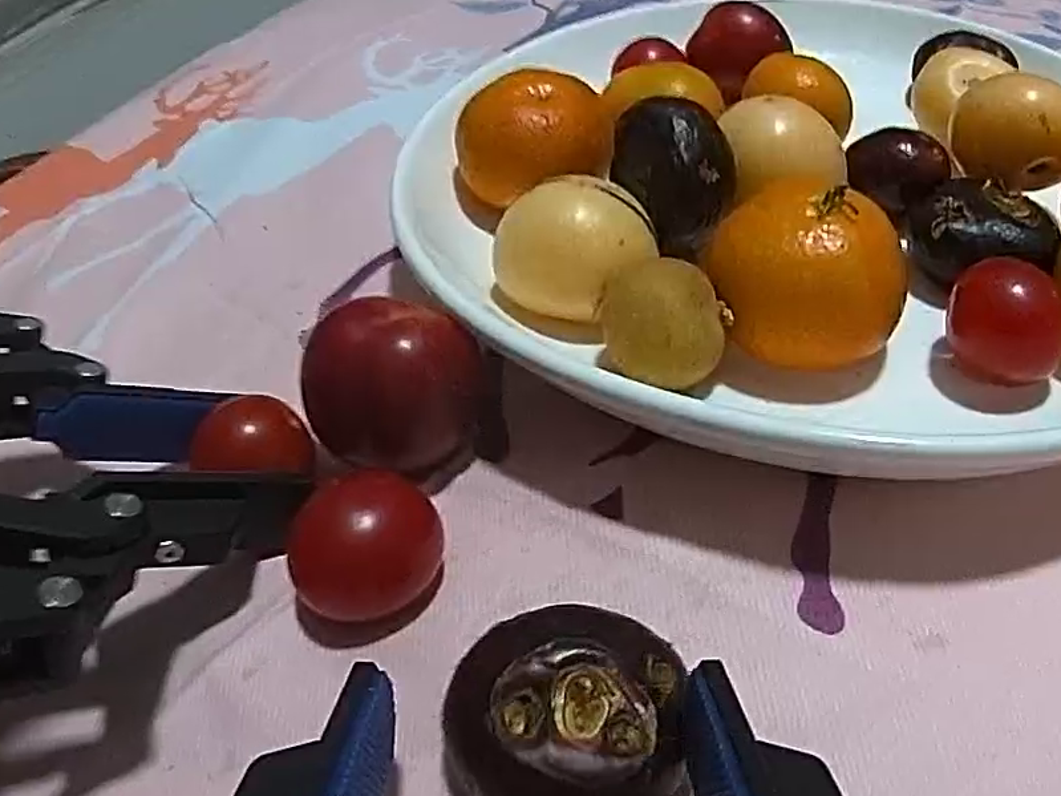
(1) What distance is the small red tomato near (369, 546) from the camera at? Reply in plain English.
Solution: Looking through the camera, the small red tomato near (369, 546) is about 0.150 metres away.
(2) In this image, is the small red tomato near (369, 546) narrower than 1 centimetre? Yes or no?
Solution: no
